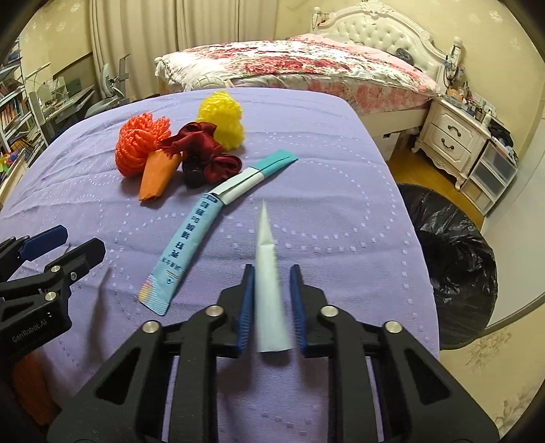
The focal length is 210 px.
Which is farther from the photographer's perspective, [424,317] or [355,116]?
[355,116]

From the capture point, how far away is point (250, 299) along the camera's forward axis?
0.297 feet

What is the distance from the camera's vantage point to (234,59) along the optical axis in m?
0.525

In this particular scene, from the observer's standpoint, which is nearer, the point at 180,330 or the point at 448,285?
the point at 180,330

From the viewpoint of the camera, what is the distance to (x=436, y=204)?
11.51 inches

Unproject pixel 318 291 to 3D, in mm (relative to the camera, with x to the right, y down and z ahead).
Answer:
(21, 33, 93)

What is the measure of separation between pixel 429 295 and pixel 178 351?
0.155 meters

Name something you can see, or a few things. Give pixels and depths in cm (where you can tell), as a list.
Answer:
- white tube (269,269): 11.6 cm
- long blue packet (191,239): 12.7 cm
- white nightstand (456,136)
- bed (307,65): 58.0 cm
- black bag (453,259)
- orange foam net (140,143)

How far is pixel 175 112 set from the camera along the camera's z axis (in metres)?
0.282

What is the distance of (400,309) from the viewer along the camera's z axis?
0.108 m

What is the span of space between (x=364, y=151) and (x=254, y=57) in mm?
629

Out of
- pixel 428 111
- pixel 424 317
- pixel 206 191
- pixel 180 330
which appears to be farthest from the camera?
pixel 428 111

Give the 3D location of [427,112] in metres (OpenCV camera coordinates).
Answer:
(1.224, -0.851, 1.159)

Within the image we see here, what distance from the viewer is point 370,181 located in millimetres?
179

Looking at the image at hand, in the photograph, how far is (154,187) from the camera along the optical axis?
0.153 meters

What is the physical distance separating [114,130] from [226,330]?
38.0cm

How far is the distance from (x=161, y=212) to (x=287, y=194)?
0.104 m

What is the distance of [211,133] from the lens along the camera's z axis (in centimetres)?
16.3
